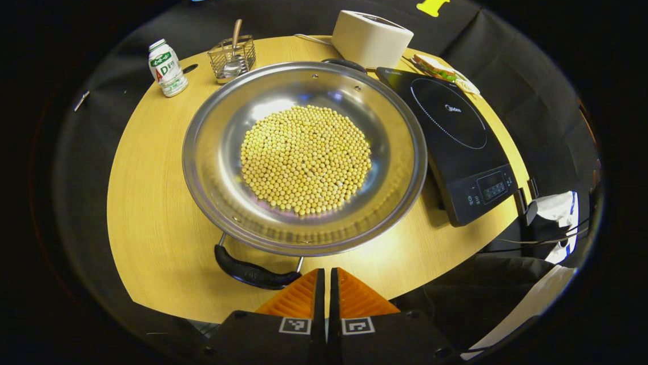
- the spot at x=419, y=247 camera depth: 21 centimetres
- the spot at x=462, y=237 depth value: 22 centimetres
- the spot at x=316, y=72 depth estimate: 22 centimetres
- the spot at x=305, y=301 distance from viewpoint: 8 centimetres
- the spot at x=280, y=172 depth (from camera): 22 centimetres
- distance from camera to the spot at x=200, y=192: 15 centimetres
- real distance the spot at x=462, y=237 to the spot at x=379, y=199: 18 centimetres
